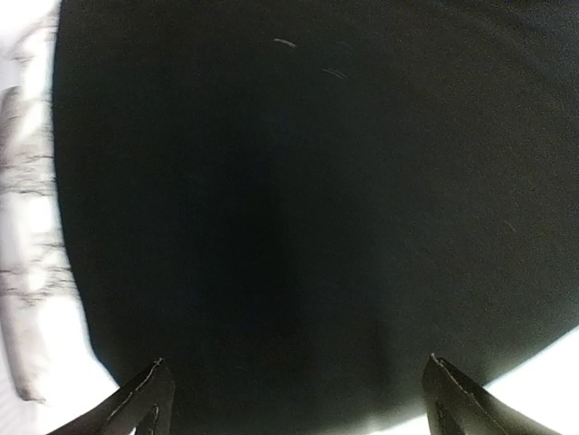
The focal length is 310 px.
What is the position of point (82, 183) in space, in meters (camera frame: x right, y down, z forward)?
(-0.123, -0.023, 0.147)

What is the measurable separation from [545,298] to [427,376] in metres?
0.141

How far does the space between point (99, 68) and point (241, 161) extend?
0.373ft

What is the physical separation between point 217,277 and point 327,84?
11.5 centimetres

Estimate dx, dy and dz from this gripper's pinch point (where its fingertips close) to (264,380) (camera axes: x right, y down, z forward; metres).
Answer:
(-0.018, 0.033, 0.059)

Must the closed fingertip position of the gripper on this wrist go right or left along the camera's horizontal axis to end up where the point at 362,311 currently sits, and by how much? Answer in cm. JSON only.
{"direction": "right", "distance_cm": 3.4}

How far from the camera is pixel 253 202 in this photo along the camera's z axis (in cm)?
14.9

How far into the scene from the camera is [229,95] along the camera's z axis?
0.147 meters

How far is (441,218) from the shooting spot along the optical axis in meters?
0.152

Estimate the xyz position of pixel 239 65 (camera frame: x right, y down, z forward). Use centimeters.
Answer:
(-3.0, -8.4, 14.7)

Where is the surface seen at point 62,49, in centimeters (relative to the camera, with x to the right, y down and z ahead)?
(-15.9, -11.9, 14.3)

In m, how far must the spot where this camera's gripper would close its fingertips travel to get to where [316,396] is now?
0.076

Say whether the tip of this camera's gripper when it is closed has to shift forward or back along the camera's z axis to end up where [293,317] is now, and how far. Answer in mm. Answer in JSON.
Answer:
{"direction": "forward", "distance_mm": 58}

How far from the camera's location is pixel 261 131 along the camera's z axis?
0.487 feet

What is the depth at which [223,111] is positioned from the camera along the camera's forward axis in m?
0.148

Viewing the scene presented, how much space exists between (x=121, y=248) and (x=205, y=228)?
0.051m

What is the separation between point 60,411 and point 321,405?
19.5cm

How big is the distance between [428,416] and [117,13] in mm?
268

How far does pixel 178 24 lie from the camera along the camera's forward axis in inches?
5.72

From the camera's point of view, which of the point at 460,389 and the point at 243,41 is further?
the point at 243,41

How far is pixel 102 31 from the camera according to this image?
0.144 meters

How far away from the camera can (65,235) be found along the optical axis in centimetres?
14.8

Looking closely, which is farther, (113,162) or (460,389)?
(113,162)

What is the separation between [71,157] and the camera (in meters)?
0.146

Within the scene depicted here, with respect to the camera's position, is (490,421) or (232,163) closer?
(490,421)
